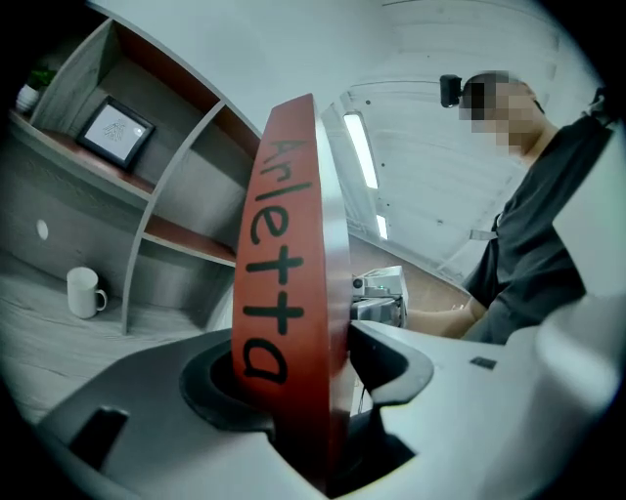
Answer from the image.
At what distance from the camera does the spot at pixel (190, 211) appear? Somewhere near 329 millimeters.
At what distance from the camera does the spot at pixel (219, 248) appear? Somewhere near 379 millimeters.
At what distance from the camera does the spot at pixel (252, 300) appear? Somewhere near 64 millimeters.
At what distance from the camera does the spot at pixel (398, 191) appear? Somewhere near 2451 millimeters.
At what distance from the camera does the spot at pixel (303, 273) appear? Somewhere near 62 millimeters.
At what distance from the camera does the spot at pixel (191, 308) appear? Somewhere near 431 millimeters.
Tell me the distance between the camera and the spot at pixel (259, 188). Looks like 79 millimeters.
